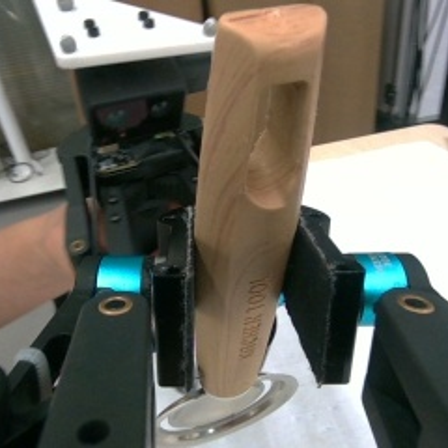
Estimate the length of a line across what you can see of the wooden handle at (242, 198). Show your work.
True span: about 2.1 cm
Opposite edges: (198, 193), (299, 205)
Span in pixels = sqrt((299 - 198)^2 + (205 - 193)^2) = 102 px
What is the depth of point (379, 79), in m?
1.905
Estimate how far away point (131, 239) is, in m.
0.168
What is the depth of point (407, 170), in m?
0.523
